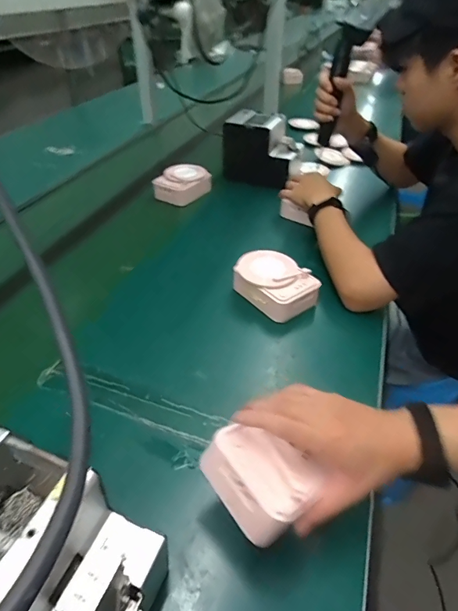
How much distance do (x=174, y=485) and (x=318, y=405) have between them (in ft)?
0.627

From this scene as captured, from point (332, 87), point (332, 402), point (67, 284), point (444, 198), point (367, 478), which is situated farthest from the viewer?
point (67, 284)

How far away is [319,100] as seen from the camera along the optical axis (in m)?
0.824

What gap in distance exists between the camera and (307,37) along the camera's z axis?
243.7cm

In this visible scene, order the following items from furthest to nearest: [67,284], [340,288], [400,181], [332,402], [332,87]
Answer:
[400,181]
[67,284]
[332,87]
[340,288]
[332,402]

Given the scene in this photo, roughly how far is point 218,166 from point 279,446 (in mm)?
820

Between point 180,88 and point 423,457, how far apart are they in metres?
0.950

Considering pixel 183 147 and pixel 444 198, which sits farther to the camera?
pixel 183 147

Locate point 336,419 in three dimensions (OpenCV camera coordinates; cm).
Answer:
(10.4, 11.0, 38.9)

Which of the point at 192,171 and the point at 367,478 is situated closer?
the point at 367,478

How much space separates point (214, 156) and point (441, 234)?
2.023 ft

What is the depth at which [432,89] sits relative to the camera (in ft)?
2.006

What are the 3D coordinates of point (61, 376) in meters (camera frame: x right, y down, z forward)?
(-0.228, 0.097, 0.551)

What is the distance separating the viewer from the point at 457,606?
1.094m

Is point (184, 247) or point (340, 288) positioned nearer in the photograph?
point (340, 288)

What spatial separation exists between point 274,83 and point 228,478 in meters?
1.174

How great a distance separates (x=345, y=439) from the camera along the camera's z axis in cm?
37.0

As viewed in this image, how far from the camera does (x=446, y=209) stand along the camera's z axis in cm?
57.9

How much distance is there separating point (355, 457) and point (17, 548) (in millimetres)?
275

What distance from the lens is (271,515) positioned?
33.5 cm

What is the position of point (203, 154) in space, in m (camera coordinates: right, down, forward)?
(-0.065, -0.386, 1.031)

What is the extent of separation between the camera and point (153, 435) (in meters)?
0.494

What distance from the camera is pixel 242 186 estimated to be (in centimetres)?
103.0
